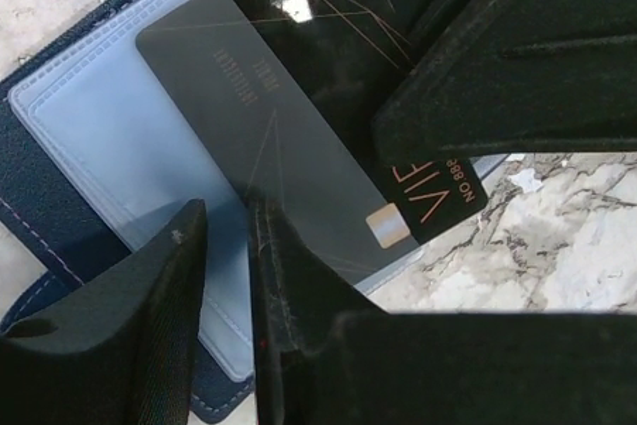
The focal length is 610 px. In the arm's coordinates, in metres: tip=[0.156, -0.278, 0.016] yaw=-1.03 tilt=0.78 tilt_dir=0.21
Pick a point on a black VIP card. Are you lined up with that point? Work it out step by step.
Black VIP card: pixel (278, 60)
Where the gripper would land if lowered vertically: (225, 209)
Error right in the picture ~ 0.012 m
Error up in the picture ~ 0.036 m
Picture right, in the arm's axes = (cos(yaw), sin(yaw)) = (cos(-1.03), sin(-1.03)) = (0.515, -0.857)
Picture up, in the arm's axes = (-sin(yaw), cos(yaw)) = (0.857, 0.515)
Move = error right * picture right + error up * picture up = 0.012 * (0.515, -0.857) + 0.036 * (0.857, 0.515) = (0.037, 0.008) m
New position = tip + move = (0.156, -0.278) + (0.037, 0.008) = (0.193, -0.270) m
Length of the move = sqrt(0.037**2 + 0.008**2) = 0.038 m
Lined up (within 0.02 m)? 0.038 >= 0.02, so no
